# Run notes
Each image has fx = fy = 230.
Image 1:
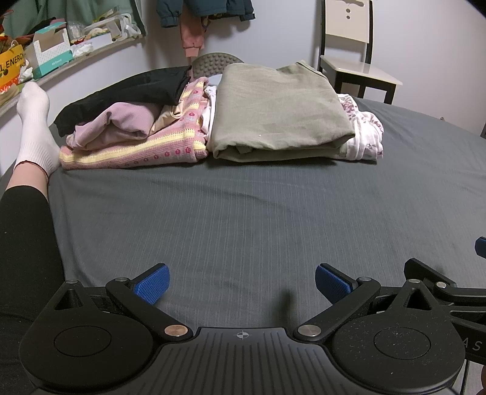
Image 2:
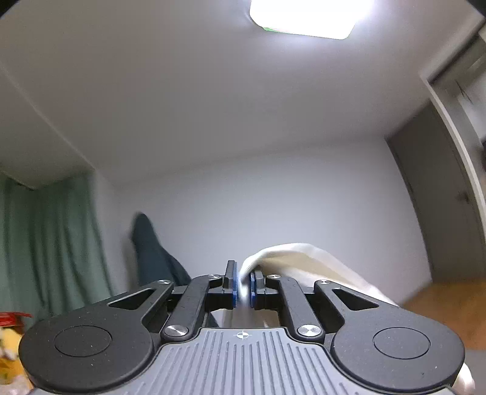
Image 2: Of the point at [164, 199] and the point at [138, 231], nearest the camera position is the point at [138, 231].
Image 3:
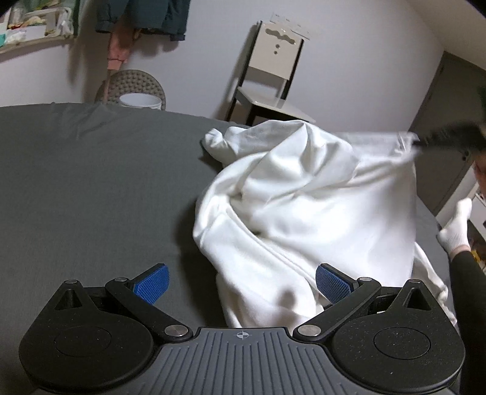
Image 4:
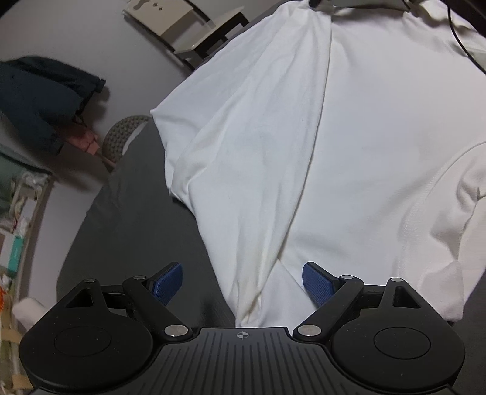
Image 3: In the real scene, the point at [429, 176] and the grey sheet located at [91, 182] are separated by 249 centimetres, point to point.
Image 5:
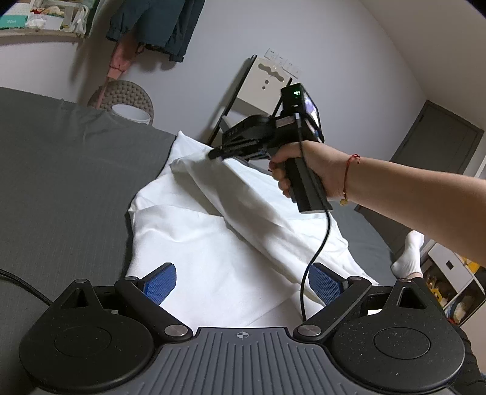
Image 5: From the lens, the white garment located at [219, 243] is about 27 centimetres away.
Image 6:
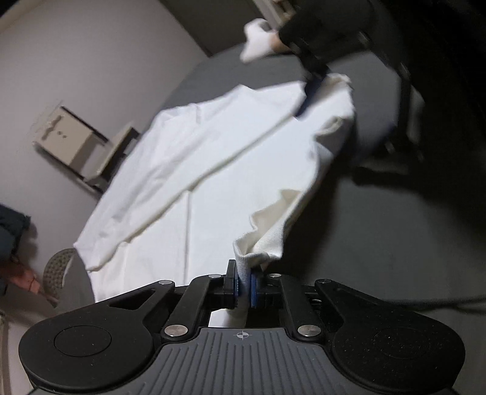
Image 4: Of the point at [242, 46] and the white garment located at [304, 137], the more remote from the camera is the point at [242, 46].
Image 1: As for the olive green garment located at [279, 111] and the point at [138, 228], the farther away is the olive green garment located at [279, 111].
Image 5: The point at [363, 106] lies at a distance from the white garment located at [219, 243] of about 222 centimetres.
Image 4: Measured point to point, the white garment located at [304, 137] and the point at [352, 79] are 9 centimetres apart.
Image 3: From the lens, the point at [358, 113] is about 167 centimetres away.
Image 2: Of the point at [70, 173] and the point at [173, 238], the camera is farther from the point at [173, 238].
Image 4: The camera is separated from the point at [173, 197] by 27 centimetres.
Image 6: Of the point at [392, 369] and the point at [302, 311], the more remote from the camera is the point at [302, 311].
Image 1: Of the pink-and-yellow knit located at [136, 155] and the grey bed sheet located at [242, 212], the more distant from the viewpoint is the pink-and-yellow knit.
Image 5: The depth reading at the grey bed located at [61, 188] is 19 centimetres.
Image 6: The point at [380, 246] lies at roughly 15 centimetres from the camera.
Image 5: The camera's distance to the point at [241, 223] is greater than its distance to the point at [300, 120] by 6 centimetres.
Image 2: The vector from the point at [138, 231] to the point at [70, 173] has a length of 65 centimetres.
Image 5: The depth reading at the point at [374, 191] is 22 centimetres.
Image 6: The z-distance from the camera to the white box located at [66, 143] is 117 centimetres.
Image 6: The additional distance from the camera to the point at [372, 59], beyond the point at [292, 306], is 19 centimetres.
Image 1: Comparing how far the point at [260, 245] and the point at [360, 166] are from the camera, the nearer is the point at [260, 245].
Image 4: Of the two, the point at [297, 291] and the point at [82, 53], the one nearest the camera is the point at [297, 291].
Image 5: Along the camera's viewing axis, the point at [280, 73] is 144 centimetres out.
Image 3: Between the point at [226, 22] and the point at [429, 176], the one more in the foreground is the point at [226, 22].
